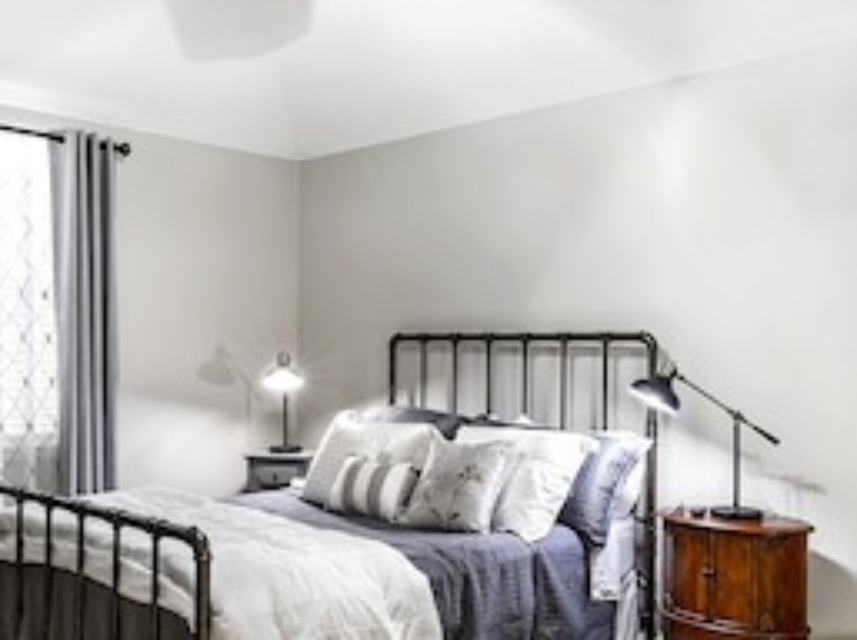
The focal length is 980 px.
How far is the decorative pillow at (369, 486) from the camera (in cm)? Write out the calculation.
Opposite edges: (333, 480), (412, 497)
Physical size ≈ 32.6 cm
Size in pixels = √((412 - 333)² + (497 - 480)²) = 81 px
Depth = focal length · physical size / size in pixels = 980 · 32.6 / 81 = 394.4 cm
